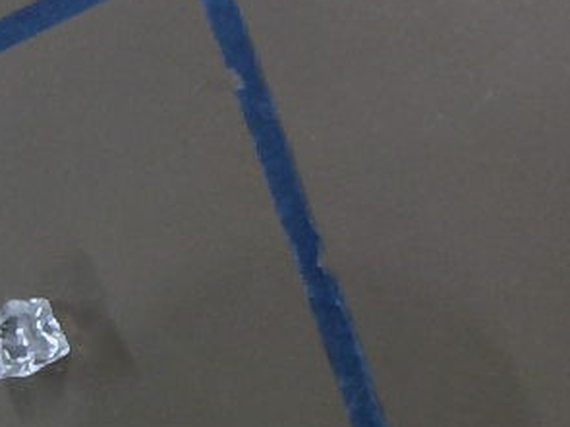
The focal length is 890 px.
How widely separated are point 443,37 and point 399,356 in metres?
0.09

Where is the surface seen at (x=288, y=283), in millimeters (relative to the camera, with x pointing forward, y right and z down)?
(256, 1, 20)

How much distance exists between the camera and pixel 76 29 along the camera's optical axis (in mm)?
282

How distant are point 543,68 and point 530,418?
94 mm

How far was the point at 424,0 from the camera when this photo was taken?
0.813ft

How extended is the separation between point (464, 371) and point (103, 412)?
0.11 m

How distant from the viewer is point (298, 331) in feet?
0.83

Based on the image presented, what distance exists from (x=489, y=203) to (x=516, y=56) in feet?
0.13

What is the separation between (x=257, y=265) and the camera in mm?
259

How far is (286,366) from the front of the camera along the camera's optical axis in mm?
254

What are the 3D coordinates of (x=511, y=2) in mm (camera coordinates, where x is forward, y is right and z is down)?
(240, 61, -57)

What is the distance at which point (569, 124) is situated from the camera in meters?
0.23

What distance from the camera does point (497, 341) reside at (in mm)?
236

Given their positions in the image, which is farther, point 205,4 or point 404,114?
point 205,4

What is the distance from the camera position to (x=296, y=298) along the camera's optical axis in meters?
0.26

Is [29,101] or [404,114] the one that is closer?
[404,114]

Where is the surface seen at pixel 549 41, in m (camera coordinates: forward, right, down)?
(0.236, 0.071, -0.046)

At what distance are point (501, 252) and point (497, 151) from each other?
27mm

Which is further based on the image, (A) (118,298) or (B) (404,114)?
(A) (118,298)

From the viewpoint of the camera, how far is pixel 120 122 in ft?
0.91

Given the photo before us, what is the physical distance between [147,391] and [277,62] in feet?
0.34
